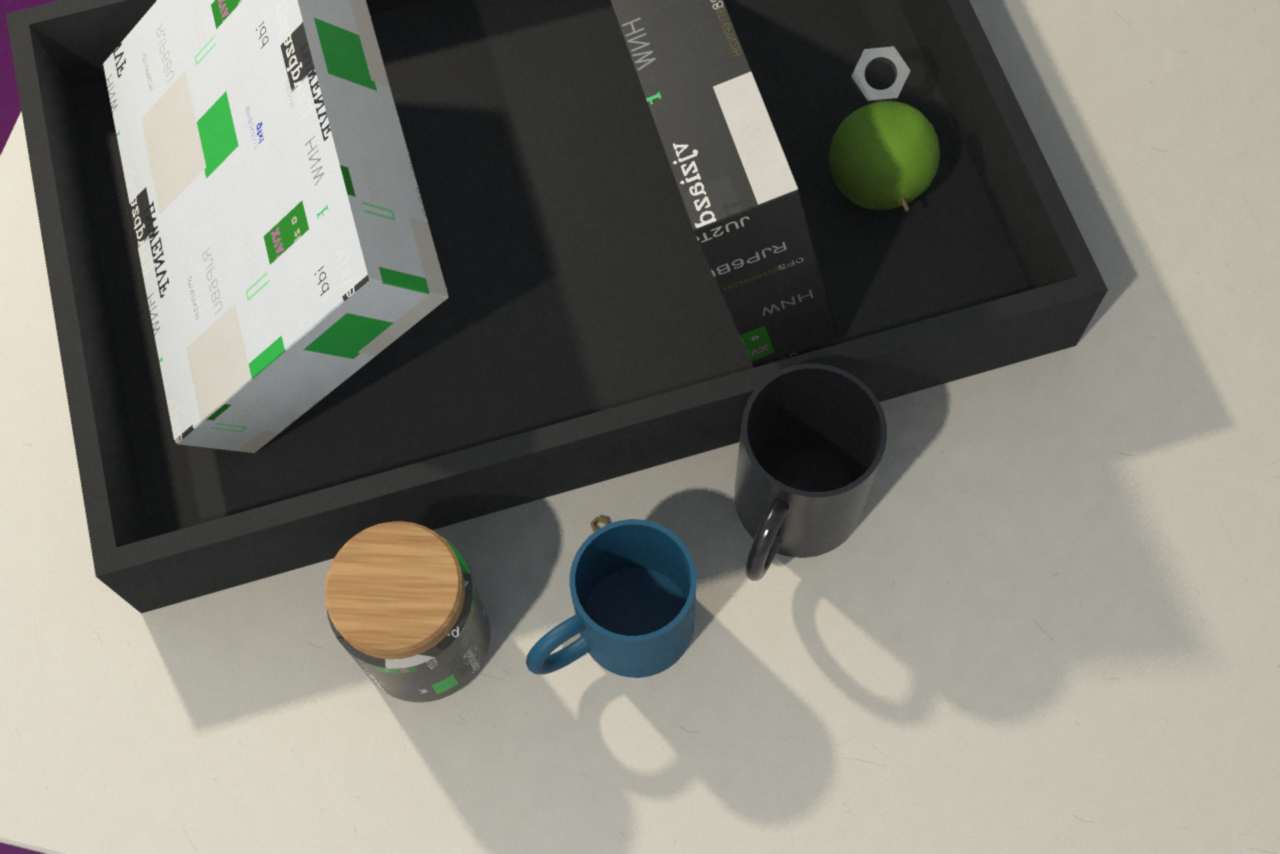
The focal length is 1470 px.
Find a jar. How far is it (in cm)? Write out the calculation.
Pixel: (407, 611)
Edge pixels: (352, 657), (465, 564)
Apparent size = sqrt((465 - 352)^2 + (657 - 564)^2) = 146 px
Actual size: about 7.7 cm
Depth = focal length * actual size / apparent size = 1470 * 7.7 / 146 = 77.5 cm
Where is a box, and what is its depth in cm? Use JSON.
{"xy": [267, 207], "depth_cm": 83.9}
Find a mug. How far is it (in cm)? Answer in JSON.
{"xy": [627, 600], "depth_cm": 87.3}
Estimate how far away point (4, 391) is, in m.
0.939
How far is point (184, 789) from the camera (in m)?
0.840
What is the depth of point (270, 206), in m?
0.837
